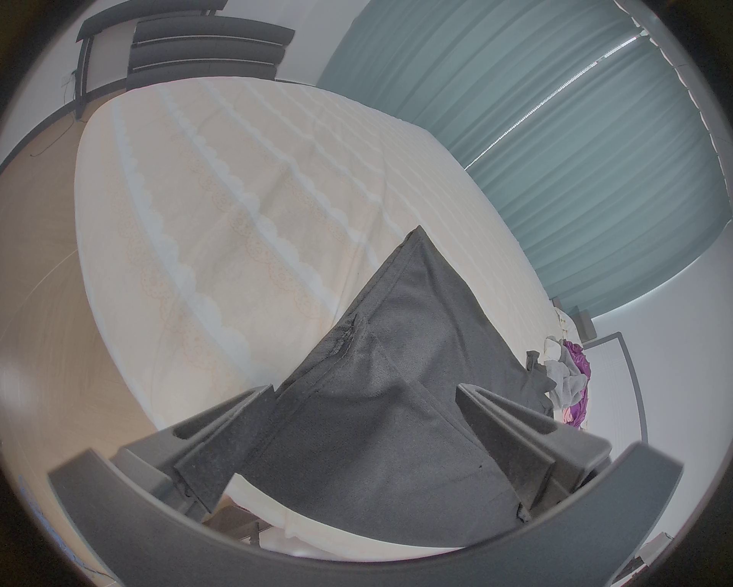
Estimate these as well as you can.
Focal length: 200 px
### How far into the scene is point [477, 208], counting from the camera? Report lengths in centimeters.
Roughly 64.7 centimeters.

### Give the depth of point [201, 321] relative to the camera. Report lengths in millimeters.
Around 103 millimeters.

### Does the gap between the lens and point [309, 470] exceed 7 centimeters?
Yes.

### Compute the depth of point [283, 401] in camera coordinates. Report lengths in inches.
That's 4.3 inches.

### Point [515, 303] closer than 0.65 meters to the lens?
Yes.

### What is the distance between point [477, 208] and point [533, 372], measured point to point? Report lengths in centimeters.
58.1 centimeters

